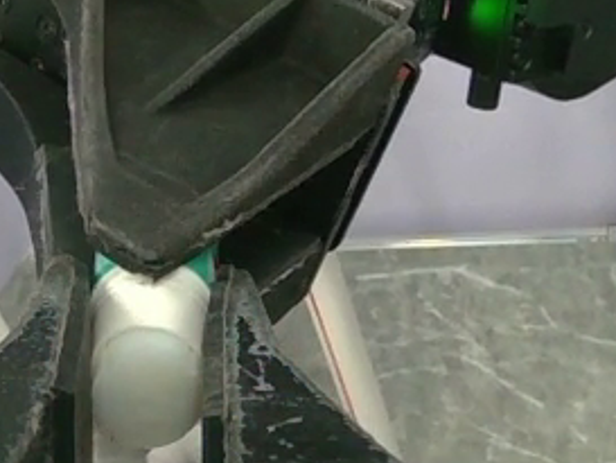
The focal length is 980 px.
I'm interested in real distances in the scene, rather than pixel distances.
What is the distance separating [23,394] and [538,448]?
27.29 inches

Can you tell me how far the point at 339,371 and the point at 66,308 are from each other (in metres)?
0.482

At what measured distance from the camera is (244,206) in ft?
0.482

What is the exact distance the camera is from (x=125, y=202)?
0.450 feet

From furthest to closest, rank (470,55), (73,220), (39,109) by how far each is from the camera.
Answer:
(470,55)
(39,109)
(73,220)

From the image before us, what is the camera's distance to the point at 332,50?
181mm

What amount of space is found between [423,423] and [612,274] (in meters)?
0.219

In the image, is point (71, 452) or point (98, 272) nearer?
point (71, 452)

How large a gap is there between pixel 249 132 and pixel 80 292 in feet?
0.138

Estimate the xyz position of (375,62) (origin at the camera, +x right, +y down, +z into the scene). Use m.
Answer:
(0.012, -0.031, 0.177)

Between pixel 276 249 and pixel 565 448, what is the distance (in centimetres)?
59.8

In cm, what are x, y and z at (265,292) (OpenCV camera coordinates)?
(-0.9, 1.1, 18.6)

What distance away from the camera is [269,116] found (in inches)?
6.47

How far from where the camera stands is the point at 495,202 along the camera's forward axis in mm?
968

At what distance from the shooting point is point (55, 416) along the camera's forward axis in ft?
0.292

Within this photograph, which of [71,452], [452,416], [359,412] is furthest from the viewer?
[452,416]

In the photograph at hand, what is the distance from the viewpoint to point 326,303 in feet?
1.842

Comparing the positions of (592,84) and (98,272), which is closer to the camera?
(98,272)

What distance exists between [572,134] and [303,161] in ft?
2.575

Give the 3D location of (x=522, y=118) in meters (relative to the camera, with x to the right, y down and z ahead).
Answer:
(0.192, -0.104, 0.904)

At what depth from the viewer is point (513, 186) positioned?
953 mm

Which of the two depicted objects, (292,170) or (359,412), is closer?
(292,170)

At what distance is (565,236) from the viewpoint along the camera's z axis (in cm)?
91.7
